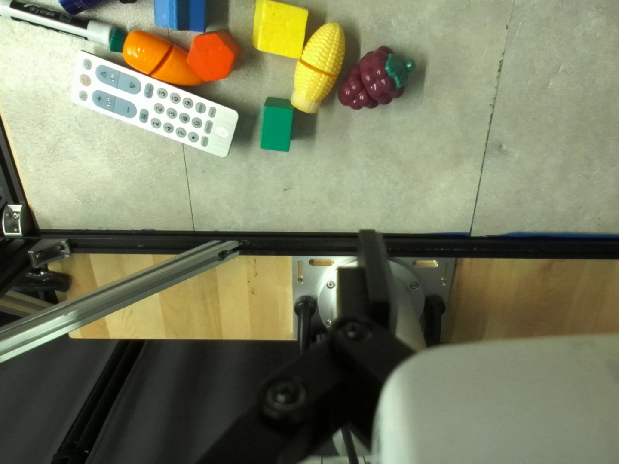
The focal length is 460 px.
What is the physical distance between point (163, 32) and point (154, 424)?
0.840m

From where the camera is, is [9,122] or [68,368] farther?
[68,368]

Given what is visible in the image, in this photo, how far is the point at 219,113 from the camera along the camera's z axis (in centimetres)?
42.8

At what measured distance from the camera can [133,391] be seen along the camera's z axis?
1055mm

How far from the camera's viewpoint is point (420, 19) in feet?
1.334

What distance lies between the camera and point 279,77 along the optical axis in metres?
0.433

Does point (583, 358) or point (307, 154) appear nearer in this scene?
point (583, 358)

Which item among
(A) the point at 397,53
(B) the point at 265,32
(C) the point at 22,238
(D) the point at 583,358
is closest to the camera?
(D) the point at 583,358

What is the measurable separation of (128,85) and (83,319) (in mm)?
209

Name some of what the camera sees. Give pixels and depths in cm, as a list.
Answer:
- metal rail [70,319]: 38.3 cm

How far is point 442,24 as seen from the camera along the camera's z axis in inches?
16.06

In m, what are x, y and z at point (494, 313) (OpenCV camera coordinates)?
(0.229, 0.101, 0.563)

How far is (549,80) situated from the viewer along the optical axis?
0.429m

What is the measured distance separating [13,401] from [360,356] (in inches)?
46.35

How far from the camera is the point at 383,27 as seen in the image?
0.411m

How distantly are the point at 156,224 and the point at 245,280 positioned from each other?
11.9 centimetres

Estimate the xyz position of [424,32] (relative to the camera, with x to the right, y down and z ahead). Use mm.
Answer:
(103, -181, 412)

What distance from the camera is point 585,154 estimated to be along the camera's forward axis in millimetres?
462
